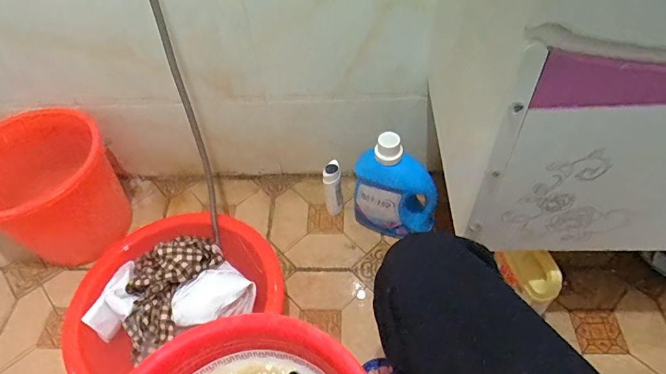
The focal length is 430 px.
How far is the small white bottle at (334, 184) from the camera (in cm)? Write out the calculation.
Edges: (330, 160), (334, 216)
True size ~ 14.3 cm
Size in pixels = sqrt((334 - 330)**2 + (216 - 160)**2) = 56 px
Depth = focal length * true size / size in pixels = 430 * 14.3 / 56 = 109.8 cm
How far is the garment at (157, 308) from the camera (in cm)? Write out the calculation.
Edges: (214, 243), (133, 365)
True size ~ 30.7 cm
Size in pixels = sqrt((214 - 133)**2 + (365 - 243)**2) = 146 px
Depth = focal length * true size / size in pixels = 430 * 30.7 / 146 = 90.4 cm
